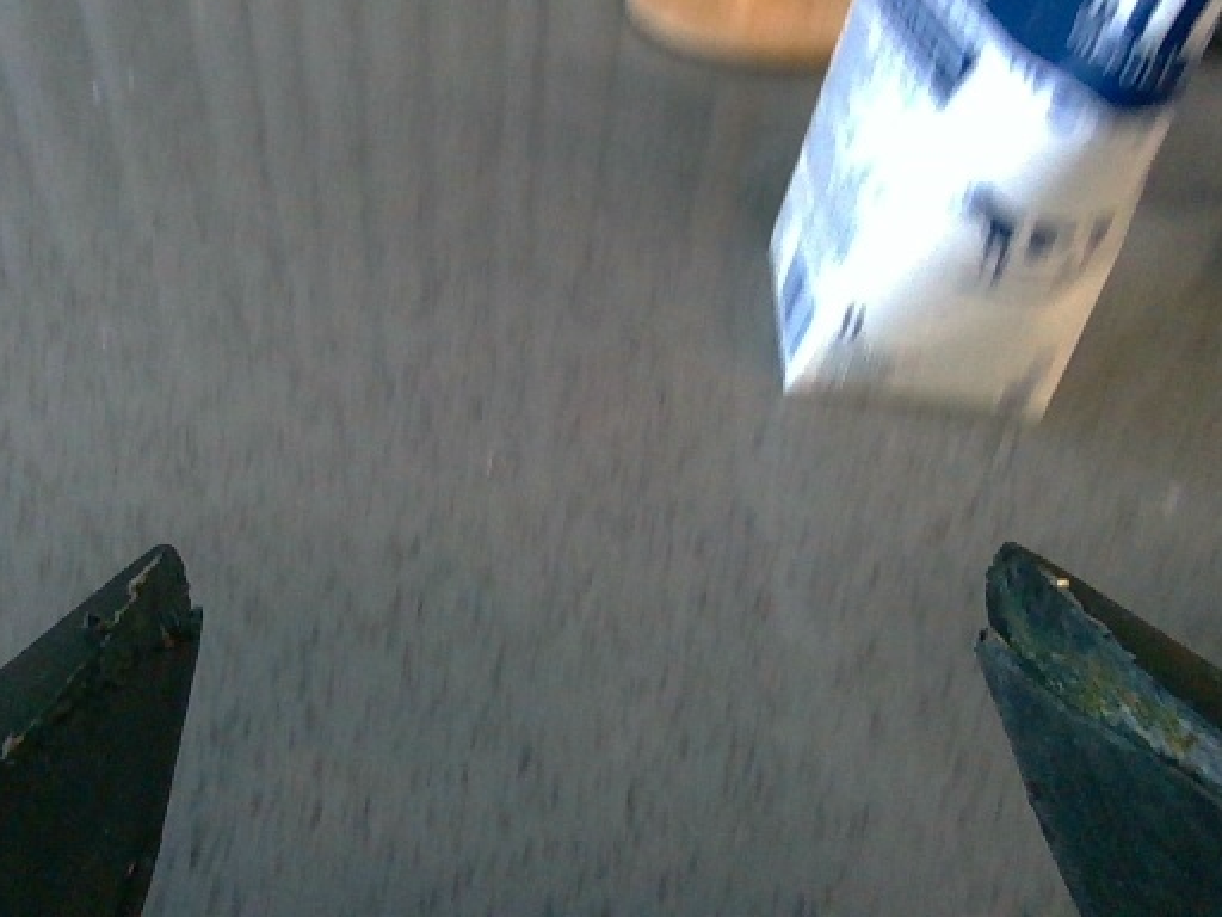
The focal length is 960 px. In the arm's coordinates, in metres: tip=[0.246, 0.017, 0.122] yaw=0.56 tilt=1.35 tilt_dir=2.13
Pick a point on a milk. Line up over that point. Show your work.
Milk: pixel (1013, 106)
Where the gripper would land: (518, 906)
Gap right in the image ≈ 0.099 m
Gap up in the image ≈ 0.118 m
Image right, in the arm's axes = (cos(yaw), sin(yaw)) = (cos(0.56), sin(0.56)) = (0.847, 0.531)
Image up, in the arm's axes = (-sin(yaw), cos(yaw)) = (-0.531, 0.847)
Move = gap right * image right + gap up * image up = 0.099 * (0.847, 0.531) + 0.118 * (-0.531, 0.847) = (0.021, 0.153) m
Goal = tip + move = (0.246, 0.017) + (0.021, 0.153) = (0.267, 0.170) m
Distance to move = sqrt(0.021^2 + 0.153^2) = 0.154 m
Lined up before the move (within 0.02 m)? 0.154 >= 0.02, so no
